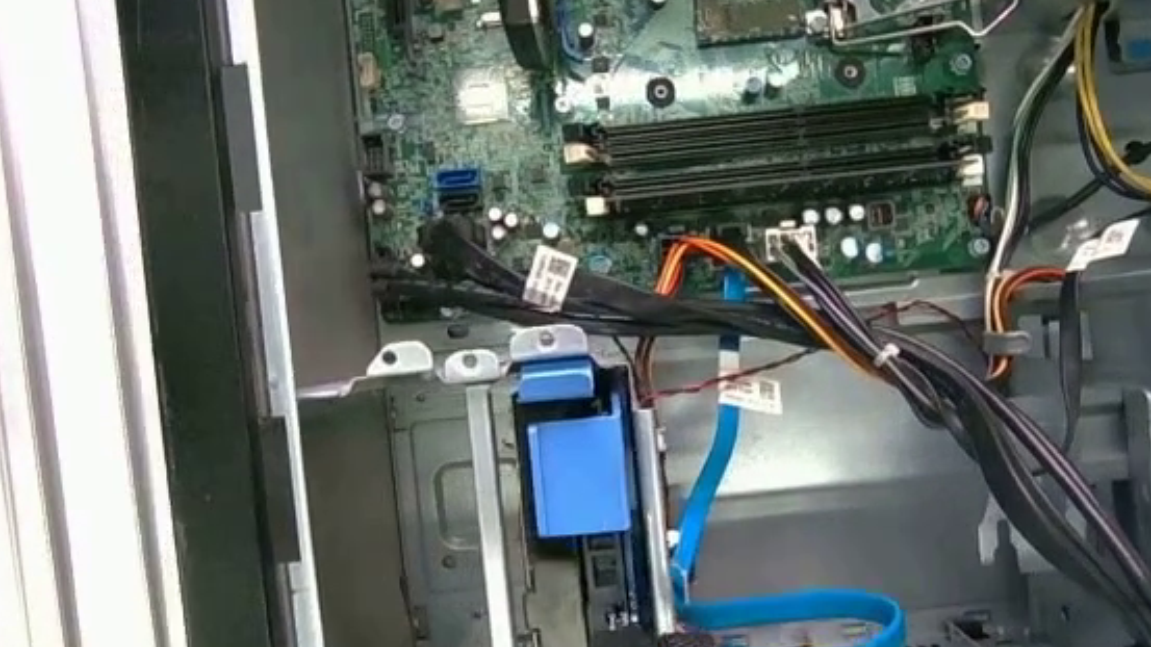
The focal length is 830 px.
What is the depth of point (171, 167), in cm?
17.2
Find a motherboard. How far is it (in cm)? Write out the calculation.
Position in the image: (606, 67)
Edges: (354, 64), (977, 64)
Size in the image = 977 - 354 = 623 px
True size ≈ 24.6 cm
Depth = focal length * true size / size in the image = 830 * 24.6 / 623 = 32.8 cm
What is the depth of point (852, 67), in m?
0.325
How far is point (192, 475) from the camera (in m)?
0.173
